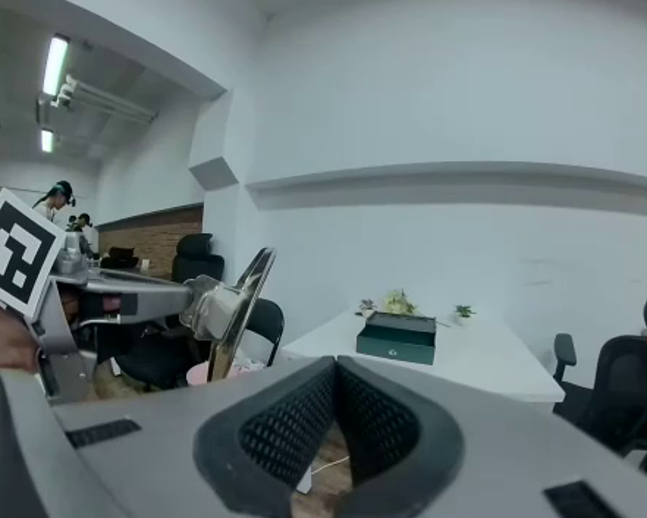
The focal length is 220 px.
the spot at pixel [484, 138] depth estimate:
72.5cm
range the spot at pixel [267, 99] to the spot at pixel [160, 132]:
189.7cm
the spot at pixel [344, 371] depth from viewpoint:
9.7cm
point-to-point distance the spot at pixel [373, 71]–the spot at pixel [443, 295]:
123.0cm
